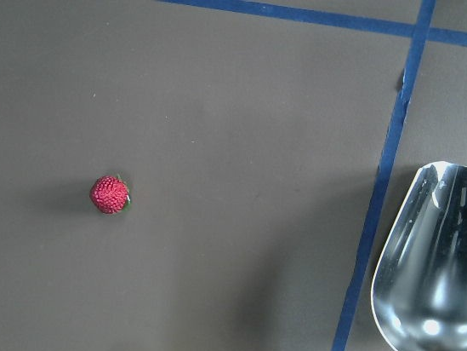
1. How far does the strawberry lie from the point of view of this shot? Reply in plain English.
It's about 12.9 inches away.
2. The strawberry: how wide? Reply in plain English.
roughly 1.2 inches
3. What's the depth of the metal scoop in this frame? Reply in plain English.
Maybe 11.0 inches.
